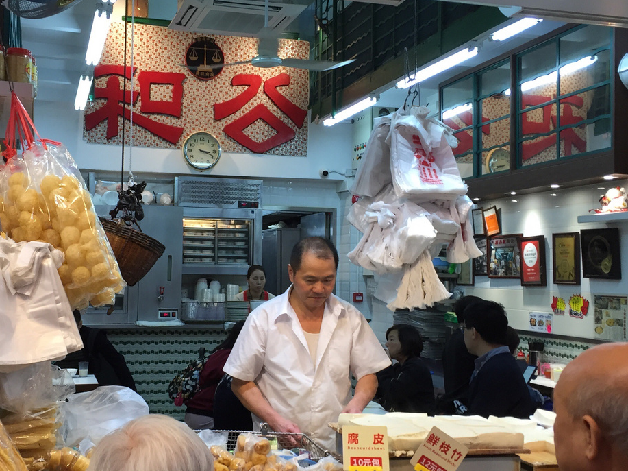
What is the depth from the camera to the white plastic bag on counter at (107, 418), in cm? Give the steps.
Opposite edges: (62, 444), (141, 396)
Actual span across the view ≈ 40.6 cm
Apparent span = √((141 - 62)² + (444 - 396)²) = 92 px
Focal length ≈ 710 px
Depth = focal length · actual span / apparent span = 710 · 40.6 / 92 = 313.3 cm
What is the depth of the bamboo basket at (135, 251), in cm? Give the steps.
Opposite edges: (103, 216), (131, 286)
Actual span across the view ≈ 33.2 cm
Apparent span = √((131 - 103)² + (286 - 216)²) = 75 px
Depth = focal length · actual span / apparent span = 710 · 33.2 / 75 = 314.3 cm
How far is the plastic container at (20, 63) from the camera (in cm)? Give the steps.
Opposite edges: (20, 47), (20, 82)
Actual span across the view ≈ 15.8 cm
Apparent span = 82 - 47 = 35 px
Depth = focal length · actual span / apparent span = 710 · 15.8 / 35 = 320.5 cm
